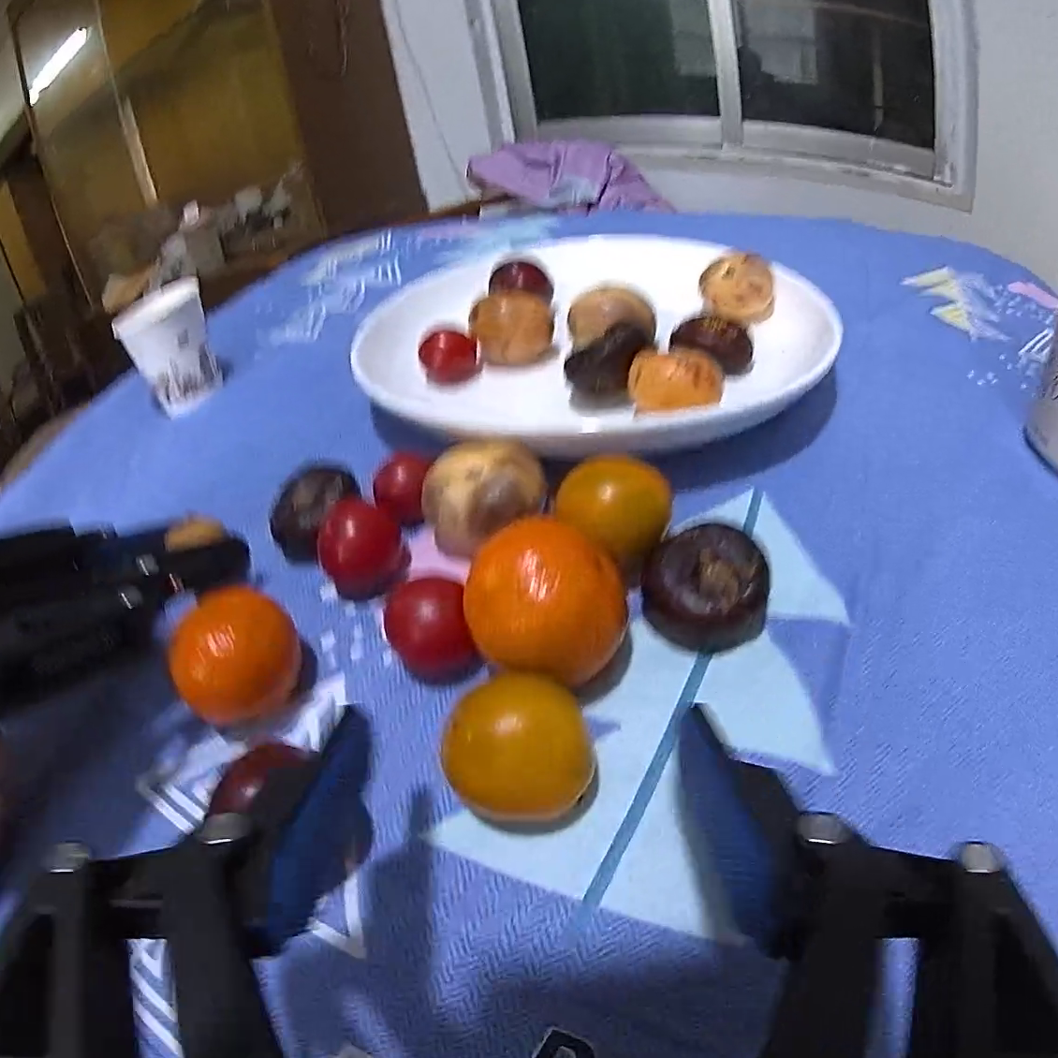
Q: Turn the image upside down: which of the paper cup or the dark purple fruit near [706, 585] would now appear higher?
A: The dark purple fruit
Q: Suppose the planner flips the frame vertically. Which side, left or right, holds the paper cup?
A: Left
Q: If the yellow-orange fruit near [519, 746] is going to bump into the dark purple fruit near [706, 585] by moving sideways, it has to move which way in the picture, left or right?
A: Right
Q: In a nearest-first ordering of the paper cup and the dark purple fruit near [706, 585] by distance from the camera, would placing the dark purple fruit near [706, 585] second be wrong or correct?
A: Wrong
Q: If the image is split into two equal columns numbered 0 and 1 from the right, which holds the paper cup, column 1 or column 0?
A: Column 1
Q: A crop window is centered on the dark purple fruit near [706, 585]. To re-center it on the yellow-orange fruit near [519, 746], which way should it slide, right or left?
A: Left
